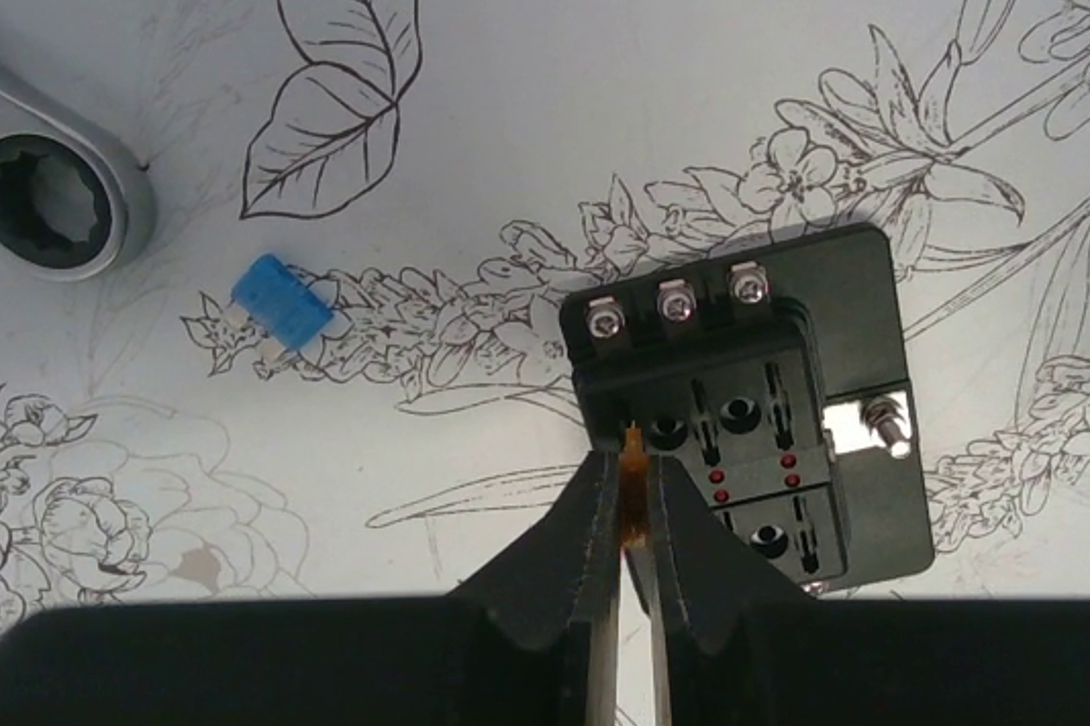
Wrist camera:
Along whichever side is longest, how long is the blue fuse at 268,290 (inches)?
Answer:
0.8
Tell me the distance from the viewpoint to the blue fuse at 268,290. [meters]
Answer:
0.170
